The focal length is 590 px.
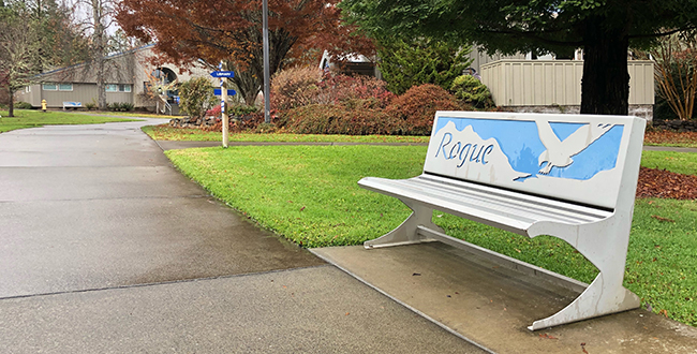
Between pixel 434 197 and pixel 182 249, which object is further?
pixel 182 249

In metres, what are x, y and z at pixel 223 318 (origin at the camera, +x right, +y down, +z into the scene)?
(-0.75, 0.85, 3.57)

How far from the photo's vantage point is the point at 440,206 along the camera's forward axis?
13.4 ft

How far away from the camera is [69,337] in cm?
325

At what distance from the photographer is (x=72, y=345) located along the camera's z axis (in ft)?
10.3

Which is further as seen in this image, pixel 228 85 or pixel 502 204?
pixel 228 85

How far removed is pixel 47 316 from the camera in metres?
3.54

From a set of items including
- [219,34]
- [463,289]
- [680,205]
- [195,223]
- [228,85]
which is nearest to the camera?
[463,289]

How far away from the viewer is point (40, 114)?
36906mm

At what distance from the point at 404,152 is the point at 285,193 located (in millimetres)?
5865

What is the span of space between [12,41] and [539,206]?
43.5 metres

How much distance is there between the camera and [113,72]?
48281 mm

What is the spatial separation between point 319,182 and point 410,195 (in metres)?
4.26

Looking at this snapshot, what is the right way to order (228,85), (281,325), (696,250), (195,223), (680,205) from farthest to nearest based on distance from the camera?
(228,85), (680,205), (195,223), (696,250), (281,325)

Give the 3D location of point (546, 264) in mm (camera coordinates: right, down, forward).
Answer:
(1593, 704, 4777)

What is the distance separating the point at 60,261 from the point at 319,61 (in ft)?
99.3

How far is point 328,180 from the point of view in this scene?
8.87m

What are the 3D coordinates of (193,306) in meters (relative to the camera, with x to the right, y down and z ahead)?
(-0.99, 0.82, 3.78)

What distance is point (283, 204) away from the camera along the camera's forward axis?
6.92m

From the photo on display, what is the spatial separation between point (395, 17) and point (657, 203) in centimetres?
429

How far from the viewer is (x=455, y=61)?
22.0 m

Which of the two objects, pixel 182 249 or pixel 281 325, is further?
pixel 182 249

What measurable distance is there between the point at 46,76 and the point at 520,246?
50882 millimetres
